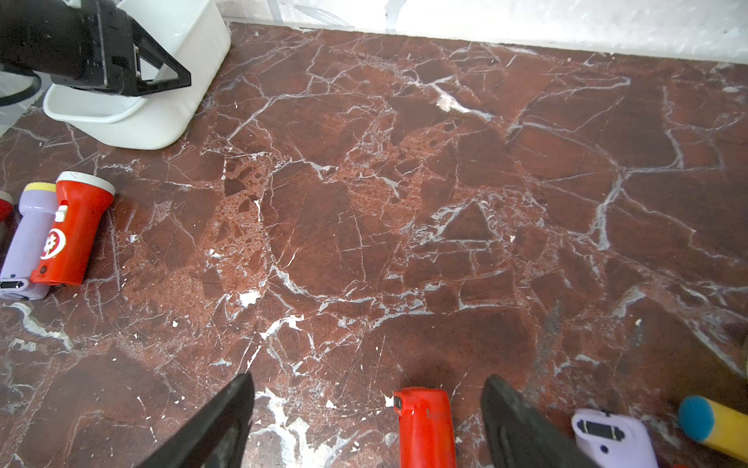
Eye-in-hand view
The TCP, moving up or down in the tool frame to center on the red flashlight at (422, 405), needs to go 8.5 cm down.
The sideways correction needed to align the end effector with the red flashlight at (422, 405) is 3.7 cm right.
